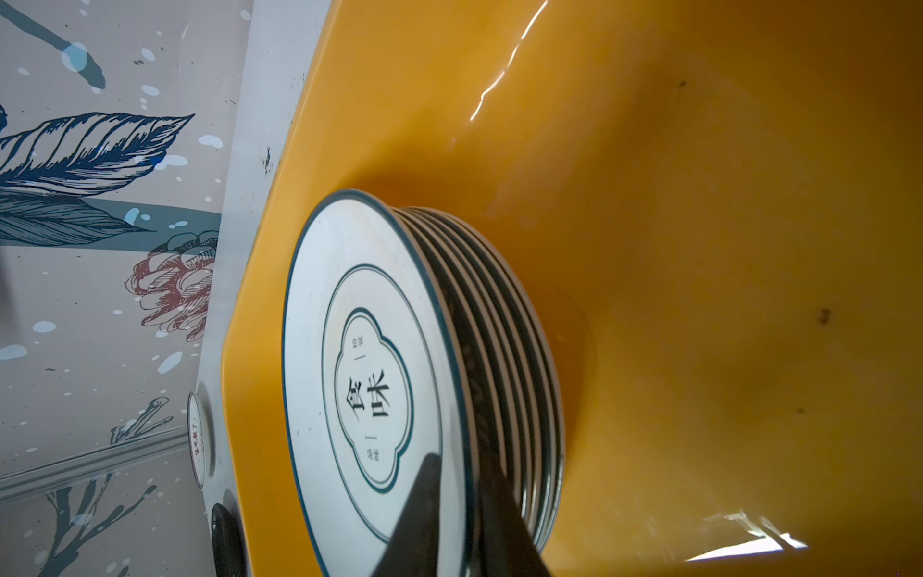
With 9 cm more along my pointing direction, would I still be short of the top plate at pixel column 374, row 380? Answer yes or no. no
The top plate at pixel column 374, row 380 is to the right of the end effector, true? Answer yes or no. no
